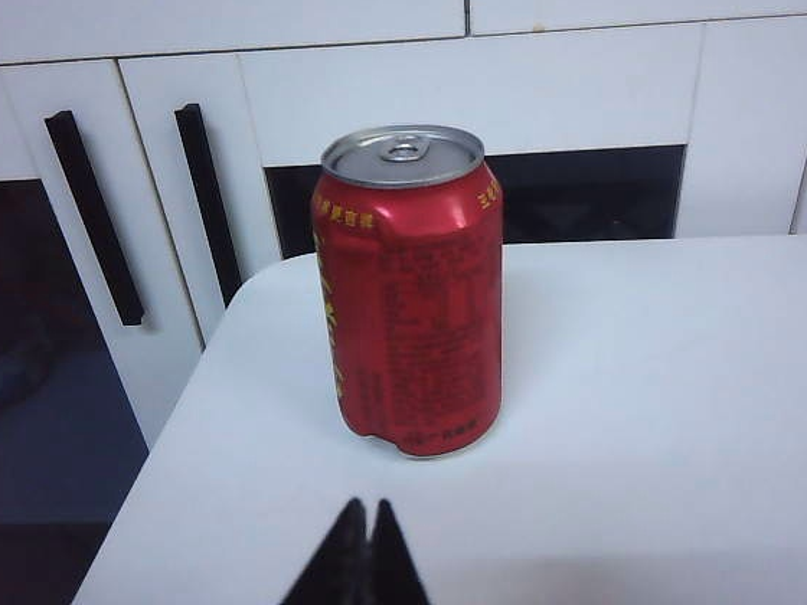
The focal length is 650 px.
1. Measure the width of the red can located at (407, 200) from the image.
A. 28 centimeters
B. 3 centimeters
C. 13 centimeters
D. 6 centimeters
D. 6 centimeters
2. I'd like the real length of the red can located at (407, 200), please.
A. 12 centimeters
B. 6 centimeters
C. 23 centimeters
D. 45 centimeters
A. 12 centimeters
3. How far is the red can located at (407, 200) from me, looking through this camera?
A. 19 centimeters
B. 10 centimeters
A. 19 centimeters
